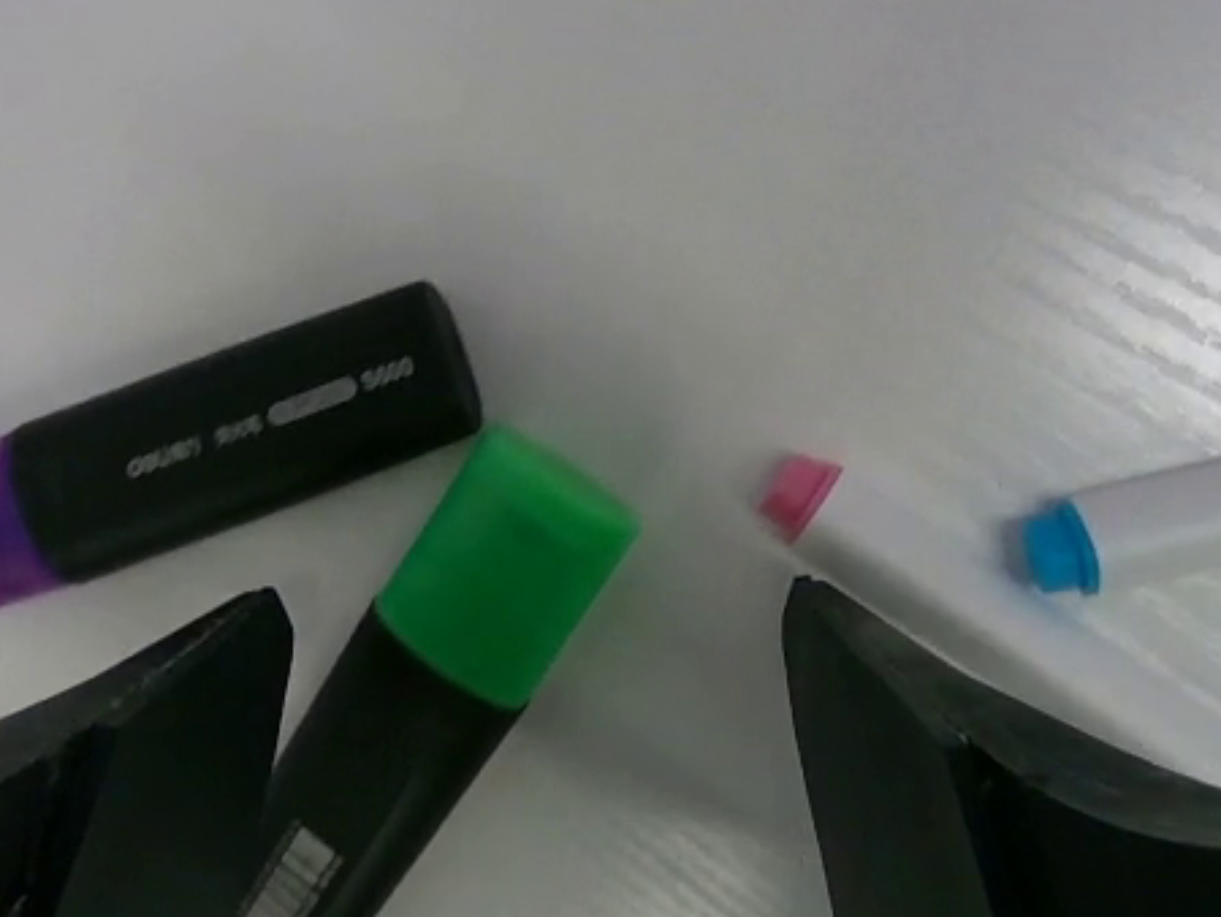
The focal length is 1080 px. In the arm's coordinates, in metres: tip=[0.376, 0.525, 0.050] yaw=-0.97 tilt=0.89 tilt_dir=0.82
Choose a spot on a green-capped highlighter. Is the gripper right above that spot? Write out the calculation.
Green-capped highlighter: at (419, 720)
Going straight down, the gripper lands at: (534, 607)
Offset right in the image: about -0.017 m
Offset up in the image: about -0.016 m
Image right, in the arm's axes = (cos(yaw), sin(yaw)) = (cos(-0.97), sin(-0.97)) = (0.565, -0.825)
Image up, in the arm's axes = (-sin(yaw), cos(yaw)) = (0.825, 0.565)
Move = offset right * image right + offset up * image up = -0.017 * (0.565, -0.825) + (-0.016) * (0.825, 0.565) = (-0.023, 0.005) m
New position = tip + move = (0.376, 0.525) + (-0.023, 0.005) = (0.353, 0.530) m
Distance to move = sqrt((-0.023)^2 + 0.005^2) = 0.024 m
Lined up (within 0.02 m)? 0.024 >= 0.02, so no
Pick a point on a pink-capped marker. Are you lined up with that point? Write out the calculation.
Pink-capped marker: at (866, 538)
Going straight down, the gripper lands at: (534, 607)
Offset right in the image: about 0.045 m
Offset up in the image: about 0.011 m
Image right, in the arm's axes = (cos(yaw), sin(yaw)) = (cos(-0.97), sin(-0.97)) = (0.565, -0.825)
Image up, in the arm's axes = (-sin(yaw), cos(yaw)) = (0.825, 0.565)
Move = offset right * image right + offset up * image up = 0.045 * (0.565, -0.825) + 0.011 * (0.825, 0.565) = (0.034, -0.031) m
New position = tip + move = (0.376, 0.525) + (0.034, -0.031) = (0.410, 0.494) m
Distance to move = sqrt(0.034^2 + (-0.031)^2) = 0.046 m
Lined up (within 0.02 m)? 0.046 >= 0.02, so no
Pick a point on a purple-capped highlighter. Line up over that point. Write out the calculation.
Purple-capped highlighter: at (218, 459)
Going straight down, the gripper lands at: (534, 607)
Offset right in the image: about -0.047 m
Offset up in the image: about 0.021 m
Image right, in the arm's axes = (cos(yaw), sin(yaw)) = (cos(-0.97), sin(-0.97)) = (0.565, -0.825)
Image up, in the arm's axes = (-sin(yaw), cos(yaw)) = (0.825, 0.565)
Move = offset right * image right + offset up * image up = -0.047 * (0.565, -0.825) + 0.021 * (0.825, 0.565) = (-0.009, 0.051) m
New position = tip + move = (0.376, 0.525) + (-0.009, 0.051) = (0.367, 0.576) m
Distance to move = sqrt((-0.009)^2 + 0.051^2) = 0.052 m
Lined up to begin with (within 0.02 m)? 0.052 >= 0.02, so no
